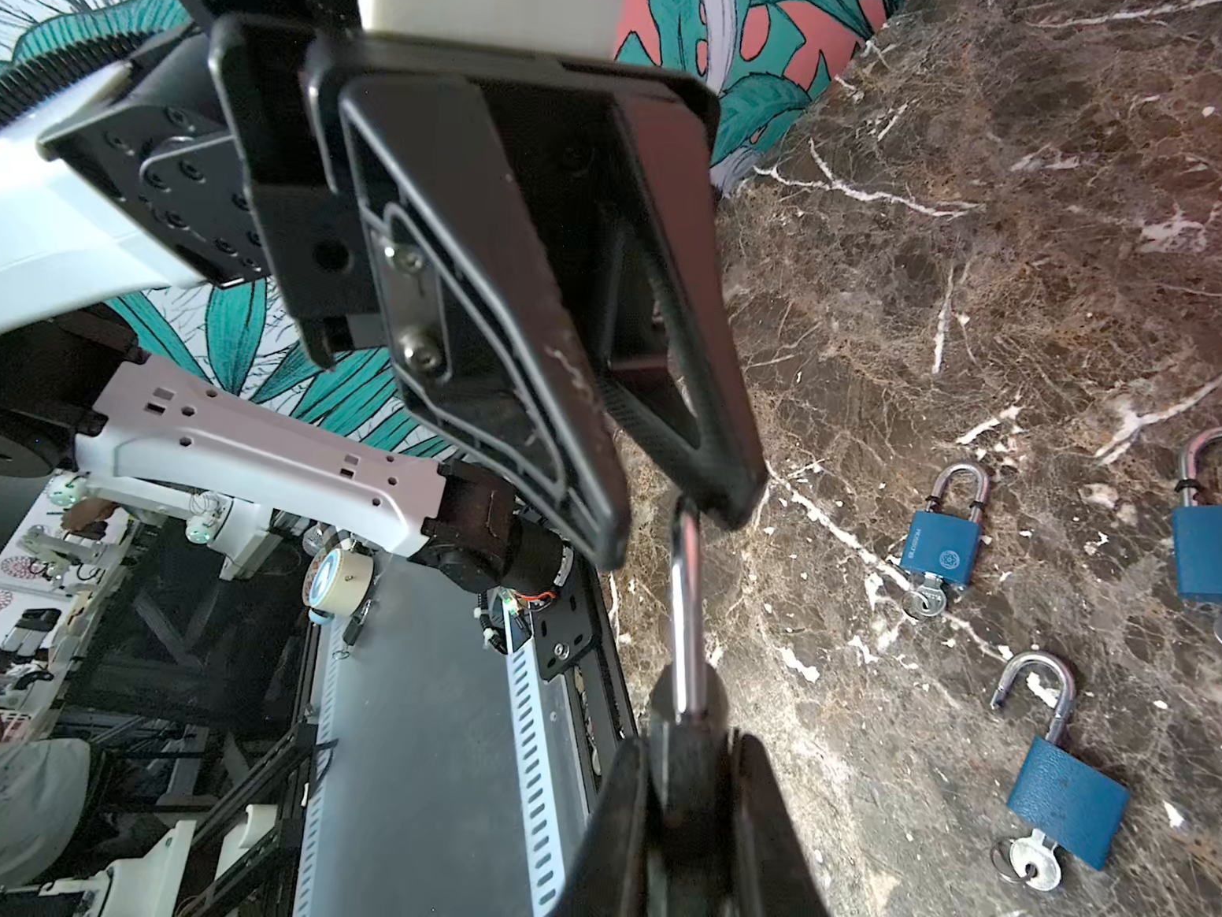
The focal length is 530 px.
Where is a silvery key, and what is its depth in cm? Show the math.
Pixel: (1030, 868)
Endpoints: (1000, 874), (1056, 855)
Span in pixels = sqrt((1056 - 1000)^2 + (874 - 855)^2) = 59 px
Actual span: about 2.7 cm
Distance = focal length * actual span / span in pixels = 530 * 2.7 / 59 = 24.3 cm
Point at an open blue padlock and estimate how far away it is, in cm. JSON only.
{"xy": [1065, 797], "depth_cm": 23.4}
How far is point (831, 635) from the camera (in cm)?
34.2
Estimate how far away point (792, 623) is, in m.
0.36
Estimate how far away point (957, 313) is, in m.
0.38
